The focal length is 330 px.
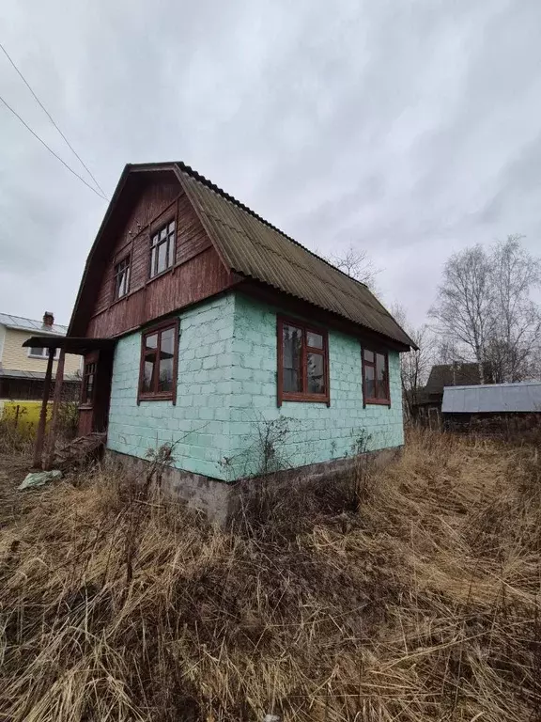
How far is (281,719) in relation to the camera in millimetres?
2080

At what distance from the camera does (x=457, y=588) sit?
3.34 metres

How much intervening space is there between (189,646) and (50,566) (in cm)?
206

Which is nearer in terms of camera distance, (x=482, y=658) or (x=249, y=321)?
(x=482, y=658)

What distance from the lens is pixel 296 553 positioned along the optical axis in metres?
4.01

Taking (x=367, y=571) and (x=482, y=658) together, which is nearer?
(x=482, y=658)

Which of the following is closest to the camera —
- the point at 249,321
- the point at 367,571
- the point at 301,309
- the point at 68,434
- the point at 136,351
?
the point at 367,571

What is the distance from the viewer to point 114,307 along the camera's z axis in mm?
9578

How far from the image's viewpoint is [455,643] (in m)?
2.55

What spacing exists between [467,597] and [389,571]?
776 mm

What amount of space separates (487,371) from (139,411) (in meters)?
26.7

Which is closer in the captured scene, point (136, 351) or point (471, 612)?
point (471, 612)

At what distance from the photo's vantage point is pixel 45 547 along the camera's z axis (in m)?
4.14

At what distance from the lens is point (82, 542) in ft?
13.6

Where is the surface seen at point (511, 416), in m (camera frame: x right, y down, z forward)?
(11.05, 2.56, 15.00)

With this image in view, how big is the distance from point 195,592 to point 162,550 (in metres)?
0.97

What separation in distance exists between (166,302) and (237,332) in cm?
253

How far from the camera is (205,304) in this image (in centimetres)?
596

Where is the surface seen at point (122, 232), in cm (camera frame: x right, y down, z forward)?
(-437, -379, 966)

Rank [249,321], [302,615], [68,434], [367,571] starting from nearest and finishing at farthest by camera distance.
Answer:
[302,615] → [367,571] → [249,321] → [68,434]

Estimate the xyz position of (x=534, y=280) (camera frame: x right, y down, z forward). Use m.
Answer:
(18.26, -5.54, 22.58)

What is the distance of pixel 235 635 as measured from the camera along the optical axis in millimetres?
2734

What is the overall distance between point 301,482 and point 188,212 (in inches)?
230
